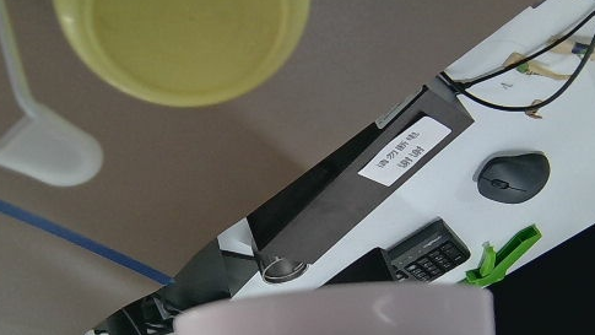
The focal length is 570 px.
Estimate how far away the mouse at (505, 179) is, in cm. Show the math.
True span ~ 9.7 cm
Opposite edges: (477, 183), (549, 174)
Apparent span = sqrt((549 - 477)**2 + (183 - 174)**2) = 73 px
Depth = focal length * true span / apparent span = 570 * 9.7 / 73 = 75.7 cm
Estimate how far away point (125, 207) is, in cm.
40.2
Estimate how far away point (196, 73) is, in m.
0.139
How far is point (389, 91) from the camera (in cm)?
39.5
